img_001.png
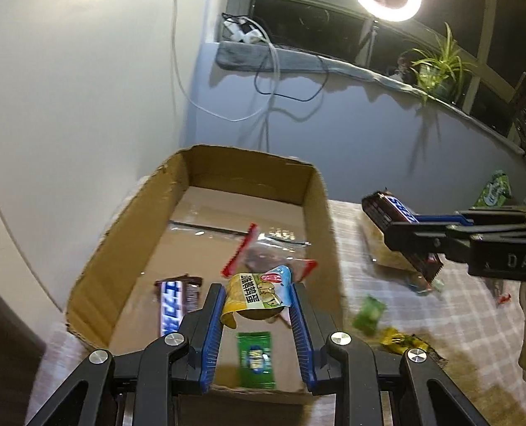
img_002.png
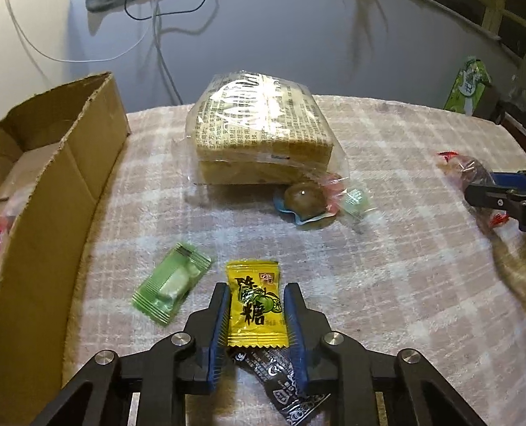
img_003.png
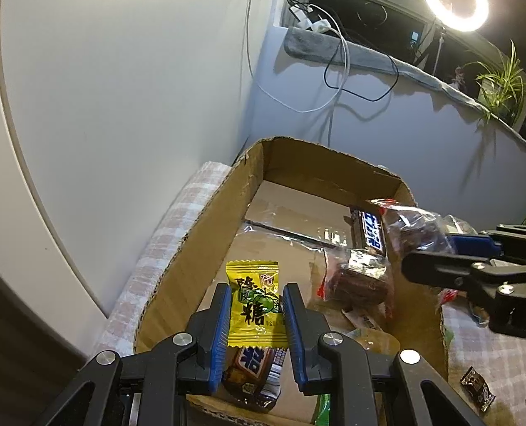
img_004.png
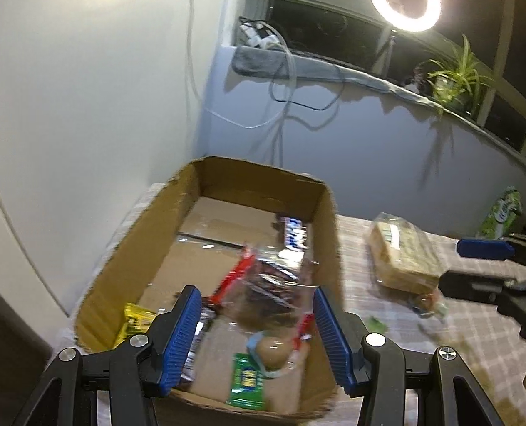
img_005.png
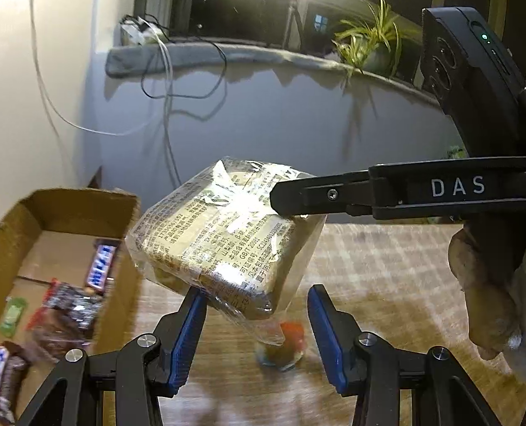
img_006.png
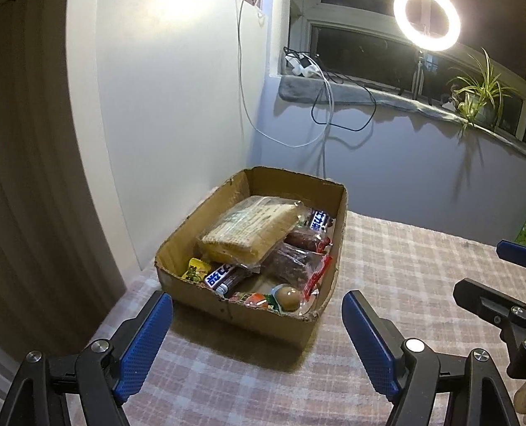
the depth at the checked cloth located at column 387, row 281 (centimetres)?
Roughly 30.6 cm
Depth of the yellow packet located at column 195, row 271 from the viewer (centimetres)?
Roughly 28.2 cm
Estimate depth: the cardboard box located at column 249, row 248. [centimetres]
Roughly 25.4 cm
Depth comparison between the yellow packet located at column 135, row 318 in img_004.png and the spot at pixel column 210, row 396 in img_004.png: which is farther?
The yellow packet located at column 135, row 318 in img_004.png
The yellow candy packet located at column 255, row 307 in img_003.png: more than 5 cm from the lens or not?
Yep
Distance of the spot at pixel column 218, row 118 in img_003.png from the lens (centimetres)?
Roughly 37.9 cm
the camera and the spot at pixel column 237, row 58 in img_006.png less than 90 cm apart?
Yep
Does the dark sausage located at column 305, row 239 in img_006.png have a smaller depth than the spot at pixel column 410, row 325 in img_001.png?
Nope
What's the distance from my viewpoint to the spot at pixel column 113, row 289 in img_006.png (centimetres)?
Roughly 27.9 cm
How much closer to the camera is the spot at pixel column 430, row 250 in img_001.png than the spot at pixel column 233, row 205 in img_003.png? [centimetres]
9.0 cm
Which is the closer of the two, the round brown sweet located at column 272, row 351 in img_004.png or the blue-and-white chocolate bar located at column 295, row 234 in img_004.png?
The round brown sweet
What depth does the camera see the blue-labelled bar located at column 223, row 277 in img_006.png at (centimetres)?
Roughly 26.5 cm
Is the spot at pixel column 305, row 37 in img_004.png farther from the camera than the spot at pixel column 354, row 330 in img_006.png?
Yep
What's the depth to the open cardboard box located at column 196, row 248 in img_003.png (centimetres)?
Roughly 16.0 cm
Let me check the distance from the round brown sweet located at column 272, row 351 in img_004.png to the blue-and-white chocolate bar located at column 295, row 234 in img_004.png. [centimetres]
Roughly 13.5 cm
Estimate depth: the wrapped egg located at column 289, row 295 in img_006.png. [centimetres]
Roughly 25.7 cm
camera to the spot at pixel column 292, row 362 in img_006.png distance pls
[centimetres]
Roughly 21.2 cm
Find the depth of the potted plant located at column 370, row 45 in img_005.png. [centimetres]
Roughly 52.1 cm
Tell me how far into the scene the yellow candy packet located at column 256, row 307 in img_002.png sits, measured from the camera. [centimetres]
Roughly 11.3 cm
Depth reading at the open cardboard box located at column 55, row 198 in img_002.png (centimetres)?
Roughly 10.2 cm
